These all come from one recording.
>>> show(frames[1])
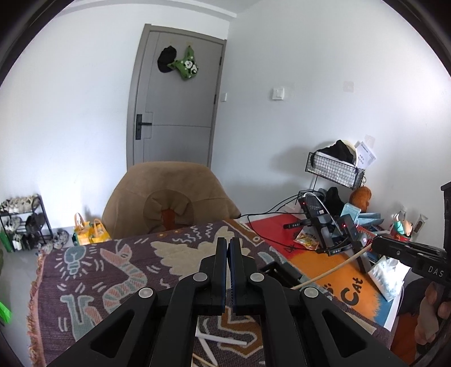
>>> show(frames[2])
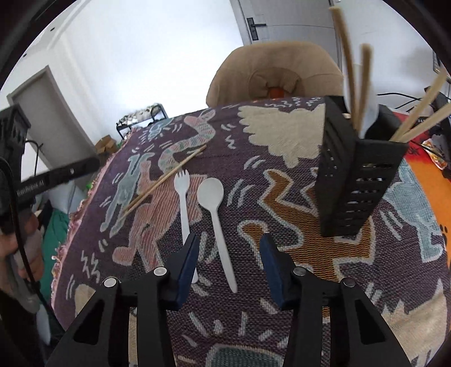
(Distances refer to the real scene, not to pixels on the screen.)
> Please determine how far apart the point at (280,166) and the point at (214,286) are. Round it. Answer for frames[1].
109 cm
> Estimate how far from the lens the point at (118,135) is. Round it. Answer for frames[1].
131 cm
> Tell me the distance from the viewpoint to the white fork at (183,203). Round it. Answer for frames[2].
24 cm
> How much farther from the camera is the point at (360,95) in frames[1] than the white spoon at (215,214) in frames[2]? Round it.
37 cm
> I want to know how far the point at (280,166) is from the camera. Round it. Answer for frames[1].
109 cm
